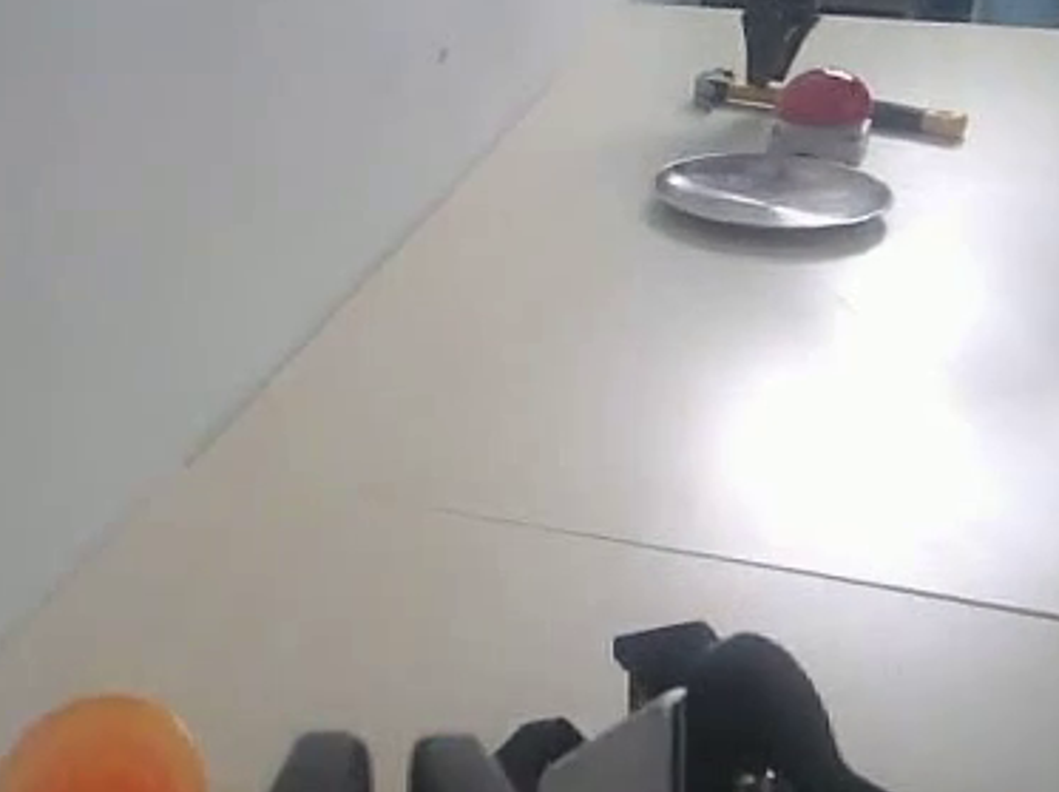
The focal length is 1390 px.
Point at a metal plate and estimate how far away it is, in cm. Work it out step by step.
Location: (728, 188)
Endpoints: (657, 191), (890, 191)
Span in pixels = 890 - 657 = 233 px
Physical span: about 18.8 cm
Depth = focal length * physical span / span in pixels = 1390 * 18.8 / 233 = 112.2 cm
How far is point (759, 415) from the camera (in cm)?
83.1
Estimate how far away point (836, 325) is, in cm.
93.9
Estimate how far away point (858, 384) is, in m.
0.86
